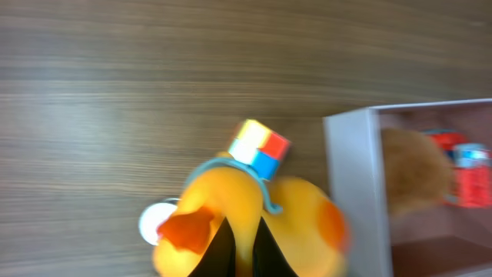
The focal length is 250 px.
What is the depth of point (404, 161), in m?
0.28
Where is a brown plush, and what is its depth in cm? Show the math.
Location: (419, 176)
Opposite edges: (415, 131), (422, 208)
Apparent size = sqrt((422 - 415)^2 + (208 - 131)^2) = 77 px
Real size ≈ 8.9 cm
Distance = focal length * real size / apparent size = 250 * 8.9 / 77 = 28.9 cm
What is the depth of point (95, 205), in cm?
28.2
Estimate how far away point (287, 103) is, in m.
0.33
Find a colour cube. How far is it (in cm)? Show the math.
Location: (258, 147)
Opposite edges: (236, 135), (280, 162)
Apparent size = sqrt((280 - 236)^2 + (162 - 135)^2) = 52 px
Real size ≈ 5.6 cm
Distance = focal length * real size / apparent size = 250 * 5.6 / 52 = 26.9 cm
